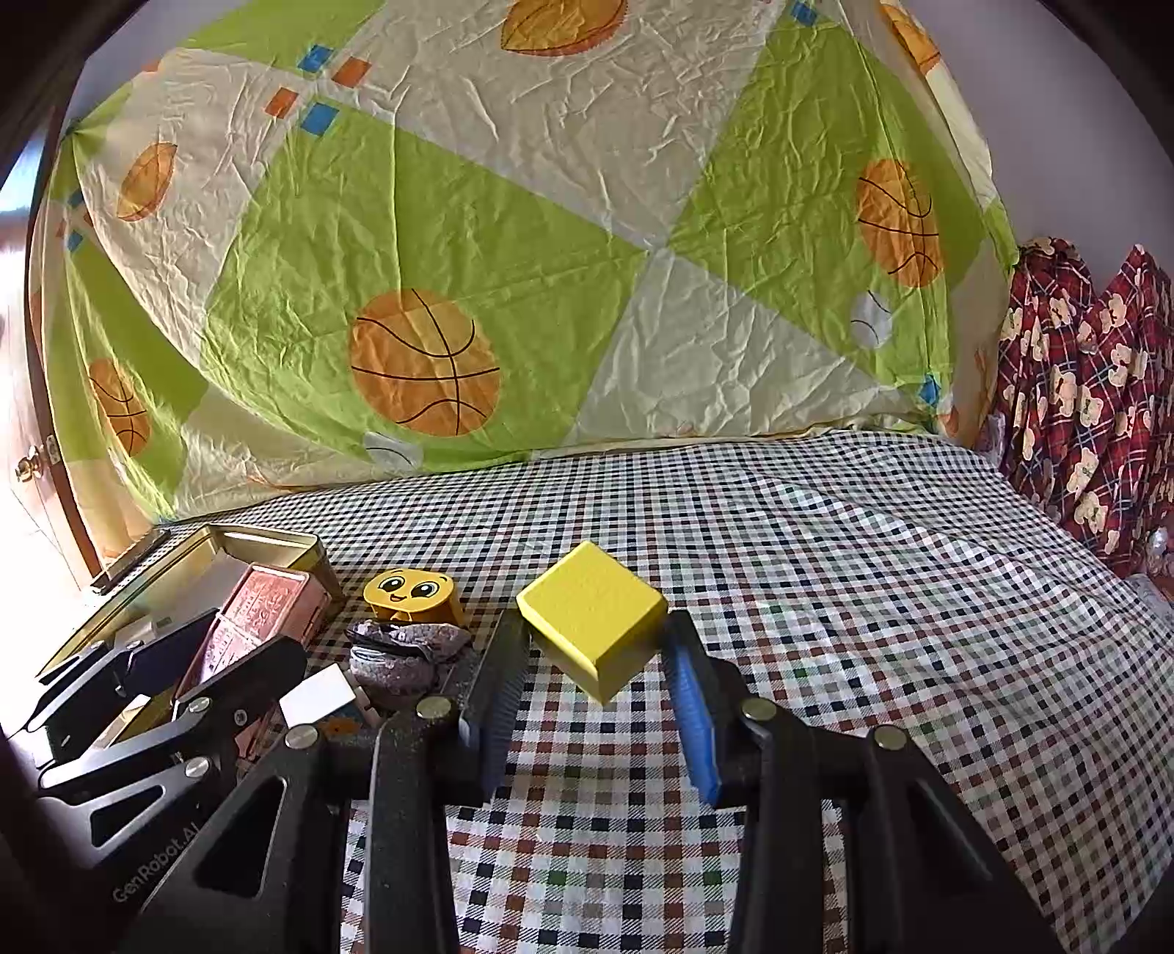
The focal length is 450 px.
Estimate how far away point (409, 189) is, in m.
0.324
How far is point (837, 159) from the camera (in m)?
0.322
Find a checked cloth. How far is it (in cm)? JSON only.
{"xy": [874, 577], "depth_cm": 24.7}
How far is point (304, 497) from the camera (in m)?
0.473
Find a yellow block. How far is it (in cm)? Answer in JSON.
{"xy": [596, 617], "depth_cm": 10.1}
